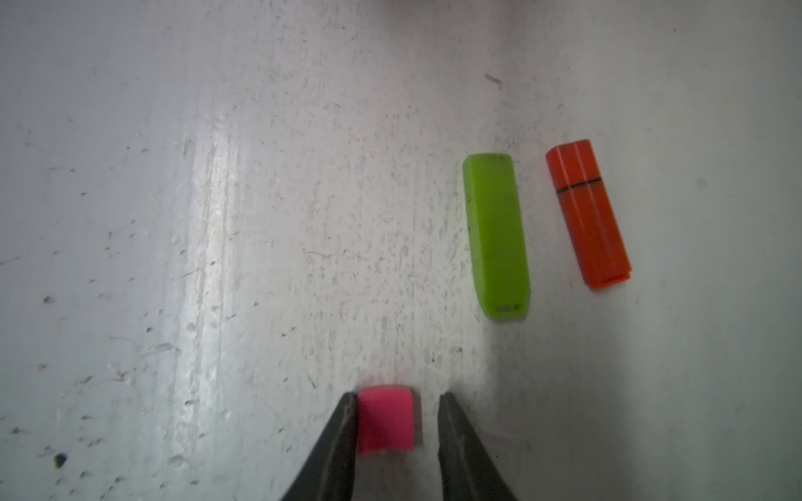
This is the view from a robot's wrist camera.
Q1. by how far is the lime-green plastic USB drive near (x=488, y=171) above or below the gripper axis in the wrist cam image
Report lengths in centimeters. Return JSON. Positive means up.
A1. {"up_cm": 6.5}

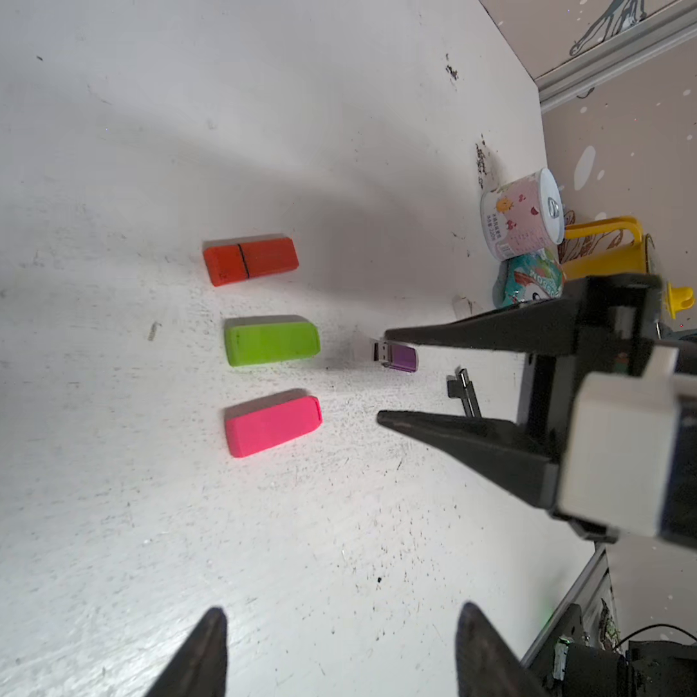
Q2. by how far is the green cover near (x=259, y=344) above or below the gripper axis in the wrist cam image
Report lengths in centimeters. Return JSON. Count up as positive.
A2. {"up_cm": 0.5}

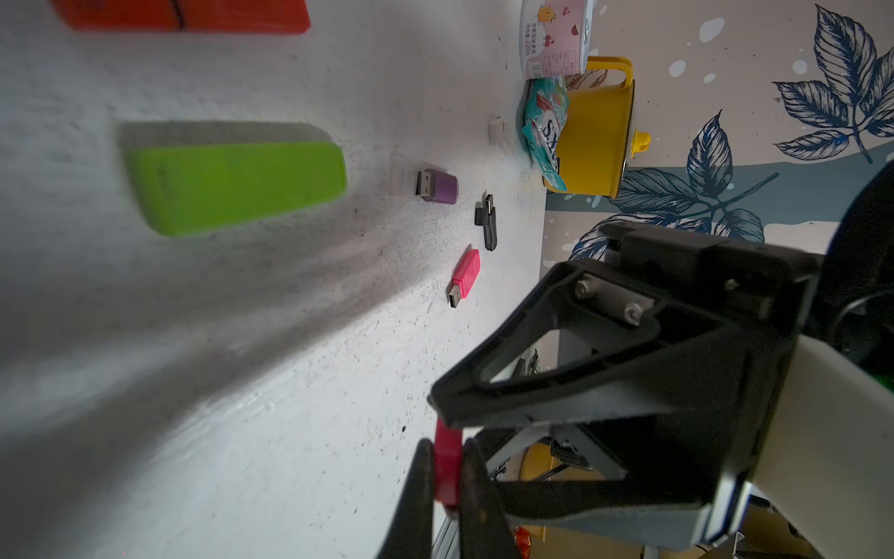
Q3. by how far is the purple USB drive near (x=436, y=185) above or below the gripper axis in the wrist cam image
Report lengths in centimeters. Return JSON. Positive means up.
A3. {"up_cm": 4.9}

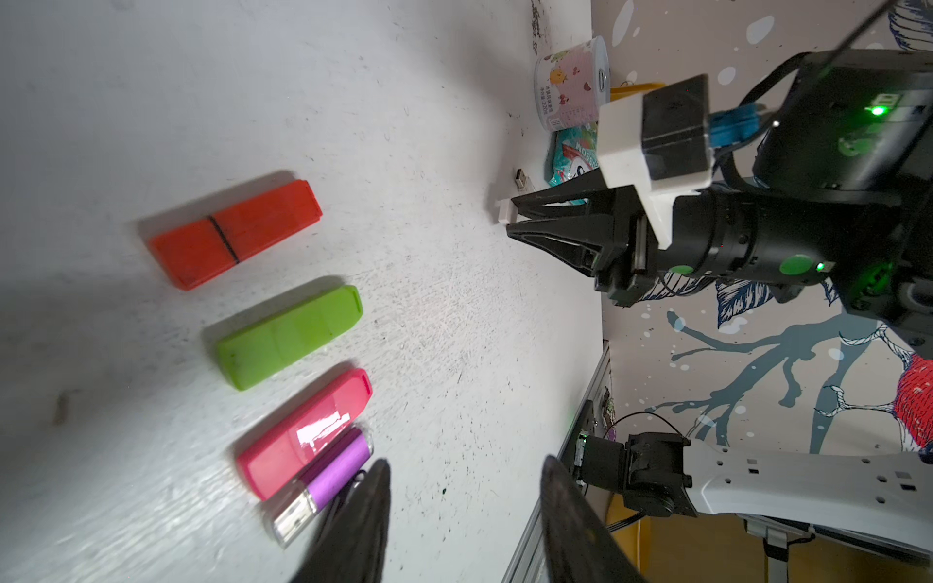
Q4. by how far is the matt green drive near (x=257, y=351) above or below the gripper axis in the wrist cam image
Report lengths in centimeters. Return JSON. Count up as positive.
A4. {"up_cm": 1.6}

